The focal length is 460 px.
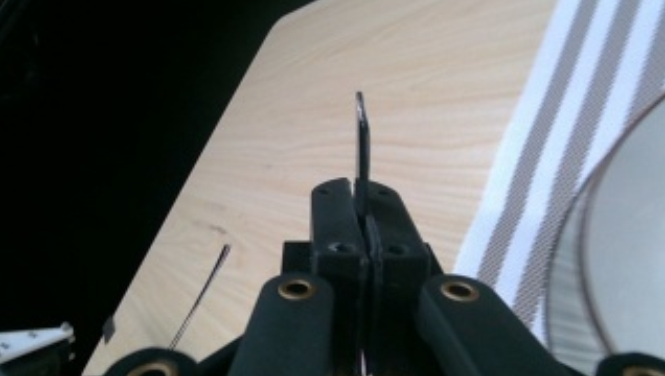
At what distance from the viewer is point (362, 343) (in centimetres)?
8.3

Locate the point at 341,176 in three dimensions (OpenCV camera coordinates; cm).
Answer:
(0.7, -0.9, 36.9)

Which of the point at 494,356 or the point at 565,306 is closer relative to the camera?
the point at 494,356

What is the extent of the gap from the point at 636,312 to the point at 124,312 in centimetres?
58.6

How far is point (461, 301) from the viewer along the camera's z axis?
69mm

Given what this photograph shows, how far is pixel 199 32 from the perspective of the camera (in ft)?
4.077

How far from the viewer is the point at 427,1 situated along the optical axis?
406 mm

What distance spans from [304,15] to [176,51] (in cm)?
70.7

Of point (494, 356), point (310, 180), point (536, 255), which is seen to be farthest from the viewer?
point (310, 180)

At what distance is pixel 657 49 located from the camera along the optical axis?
227 mm

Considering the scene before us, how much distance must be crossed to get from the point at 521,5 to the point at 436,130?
10.3 cm

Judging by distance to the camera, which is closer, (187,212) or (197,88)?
(187,212)

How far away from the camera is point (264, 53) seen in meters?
0.679

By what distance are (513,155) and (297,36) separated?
0.424 metres

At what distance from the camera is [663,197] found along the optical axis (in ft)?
0.458

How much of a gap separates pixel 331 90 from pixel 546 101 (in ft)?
0.774

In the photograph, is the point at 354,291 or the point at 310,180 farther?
the point at 310,180

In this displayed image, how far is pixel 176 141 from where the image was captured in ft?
4.049

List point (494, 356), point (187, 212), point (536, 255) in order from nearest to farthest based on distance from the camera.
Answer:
1. point (494, 356)
2. point (536, 255)
3. point (187, 212)

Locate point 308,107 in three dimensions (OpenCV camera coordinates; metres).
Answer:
(-0.026, -0.085, 0.476)

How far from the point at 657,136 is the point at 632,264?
37 millimetres

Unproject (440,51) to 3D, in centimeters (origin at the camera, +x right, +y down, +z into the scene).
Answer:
(8.3, -10.6, 35.5)

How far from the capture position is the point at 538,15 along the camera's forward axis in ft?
0.974
